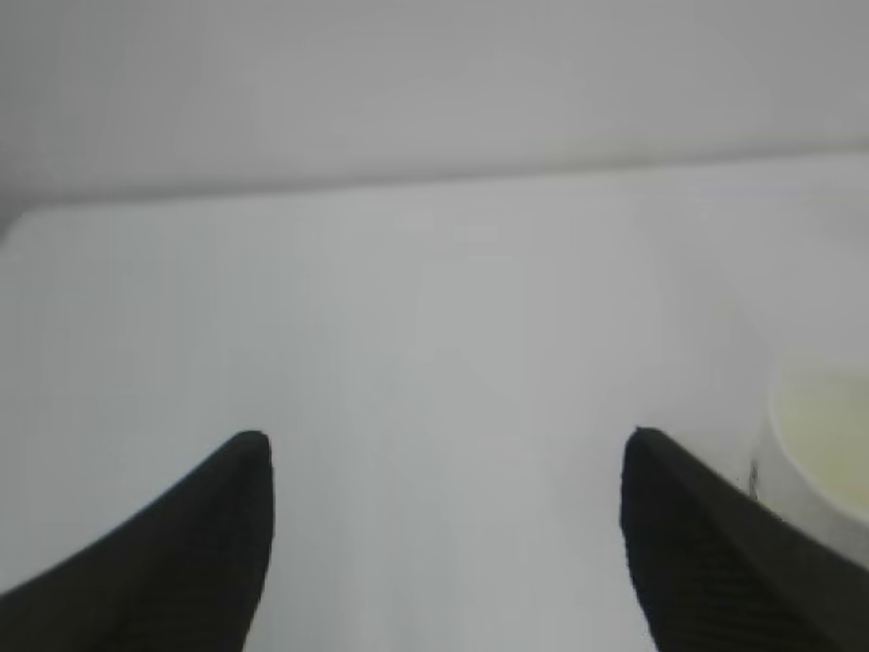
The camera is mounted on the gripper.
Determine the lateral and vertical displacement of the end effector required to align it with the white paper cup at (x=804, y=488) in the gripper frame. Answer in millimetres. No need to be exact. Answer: right: 167; down: 118
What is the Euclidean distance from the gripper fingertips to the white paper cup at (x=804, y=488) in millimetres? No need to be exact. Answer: 259
